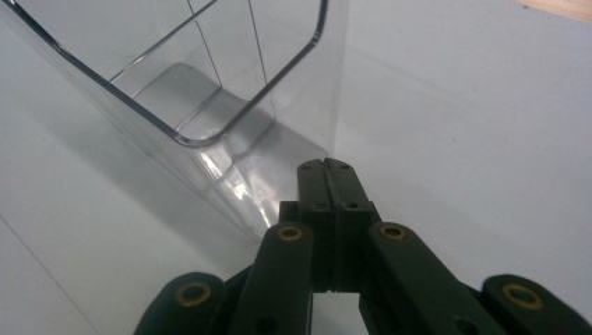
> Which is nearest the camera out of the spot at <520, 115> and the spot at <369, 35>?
The spot at <520, 115>, by the look of it.
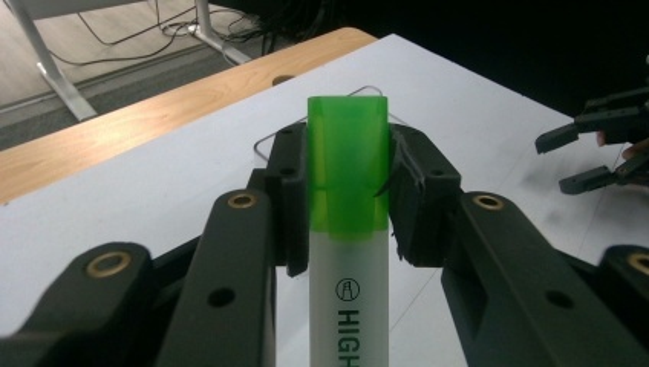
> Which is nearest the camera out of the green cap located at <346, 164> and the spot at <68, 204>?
The green cap located at <346, 164>, by the look of it.
